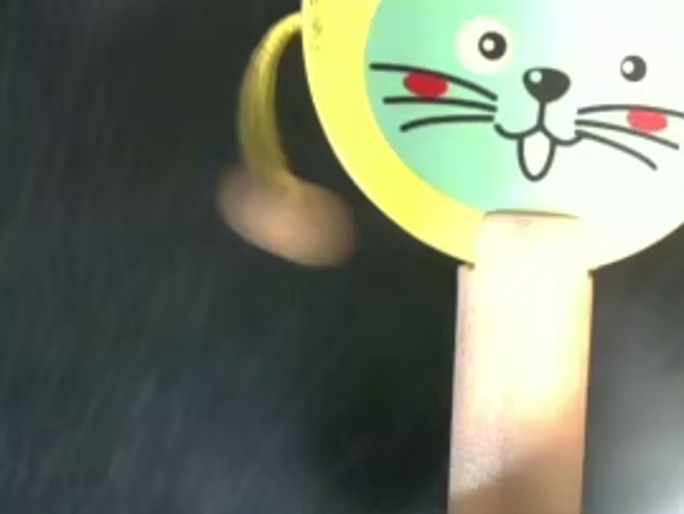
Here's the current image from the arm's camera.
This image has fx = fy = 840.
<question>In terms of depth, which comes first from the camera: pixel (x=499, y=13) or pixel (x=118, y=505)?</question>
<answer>pixel (x=499, y=13)</answer>
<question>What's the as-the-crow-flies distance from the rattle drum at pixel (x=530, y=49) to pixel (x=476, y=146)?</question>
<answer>13 millimetres</answer>
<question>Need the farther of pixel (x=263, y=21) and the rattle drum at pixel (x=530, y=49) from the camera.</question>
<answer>pixel (x=263, y=21)</answer>
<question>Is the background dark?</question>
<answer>Yes, the background is dark.</answer>
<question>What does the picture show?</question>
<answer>It shows a rattle drum with a yellow rim, a cartoon animal face, a wooden handle and a bead on a yellow cord, against a dark background.</answer>
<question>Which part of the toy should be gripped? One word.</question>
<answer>Handle</answer>
